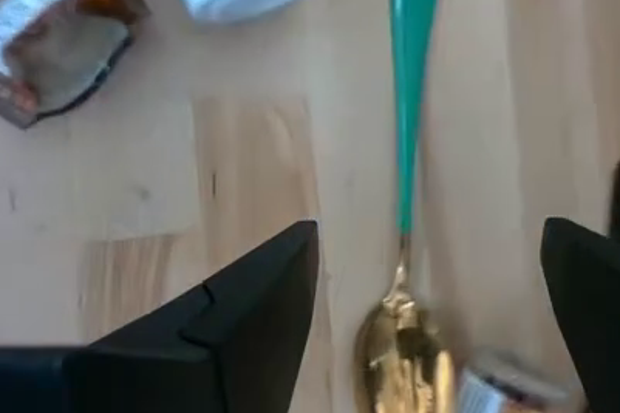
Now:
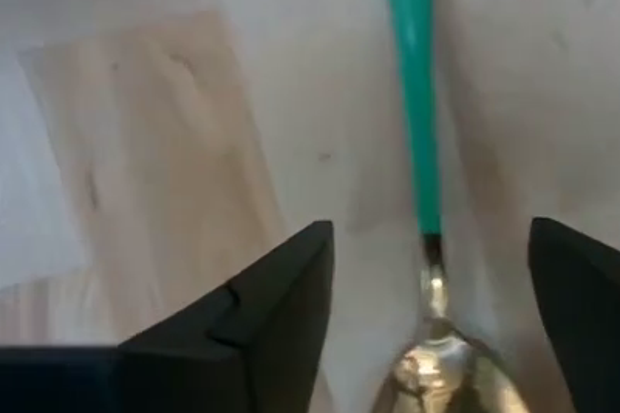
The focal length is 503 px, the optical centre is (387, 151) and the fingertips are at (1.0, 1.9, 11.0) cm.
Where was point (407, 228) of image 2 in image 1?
[390, 230]
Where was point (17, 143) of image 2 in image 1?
[176, 149]
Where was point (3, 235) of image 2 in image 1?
[155, 204]
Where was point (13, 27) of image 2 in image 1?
[192, 83]
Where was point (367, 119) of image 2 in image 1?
[375, 166]
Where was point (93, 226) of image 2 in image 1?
[210, 206]
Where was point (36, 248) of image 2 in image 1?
[172, 214]
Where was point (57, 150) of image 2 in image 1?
[199, 157]
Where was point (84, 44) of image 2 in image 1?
[229, 99]
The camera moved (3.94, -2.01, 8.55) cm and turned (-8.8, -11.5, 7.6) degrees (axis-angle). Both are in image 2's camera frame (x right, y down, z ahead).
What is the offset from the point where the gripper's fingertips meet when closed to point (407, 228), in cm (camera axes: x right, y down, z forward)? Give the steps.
In image 1: (390, 230)
Lens distortion: small
With the camera's turn undone = (390, 230) rotated by (8.8, 11.5, -7.6) degrees = (497, 145)
Parallax in x = 497 - 407 = 90 px
Pixels from centre = 497 - 387 = 110 px
Depth = (focal length · move right - pixels from centre · move ahead) / parallax = (503 · 3.94 - 110 · 8.55) / 90 = (1981.82 - 940.5) / 90 = 1041.32 / 90 = 11.6 cm
Right of the camera = (x - centre x) · depth / focal length = (407 - 387) · 11.6 / 503 = 0.5 cm
Down from the camera = (y - centre y) · depth / focal length = (228 - 151) · 11.6 / 503 = 1.8 cm
Offset = (right, down, depth) - fingertips = (0.5, 1.8, 11.6) - (1.0, 1.9, 11.0) = (-0.5, -0.1, 0.6) cm
Between the fingers? maybe
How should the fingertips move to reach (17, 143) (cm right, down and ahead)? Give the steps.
In image 1: (176, 149)
Lens distortion: small
With the camera's turn undone = (176, 149) rotated by (8.8, 11.5, -7.6) degrees = (282, 94)
Parallax in x = 282 - 17 = 265 px
Pixels from centre = 282 - 387 = -105 px
Depth = (focal length · move right - pixels from centre · move ahead) / parallax = (503 · 3.94 - (-105) · 8.55) / 265 = (1981.82 - (-897.75)) / 265 = 2879.57 / 265 = 10.9 cm
Right of the camera = (x - centre x) · depth / focal length = (17 - 387) · 10.9 / 503 = -8.0 cm
Down from the camera = (y - centre y) · depth / focal length = (143 - 151) · 10.9 / 503 = -0.2 cm
Offset = (right, down, depth) - fingertips = (-8.0, -0.2, 10.9) - (1.0, 1.9, 11.0) = (-9.0, -2.1, -0.1) cm
Between the fingers? no
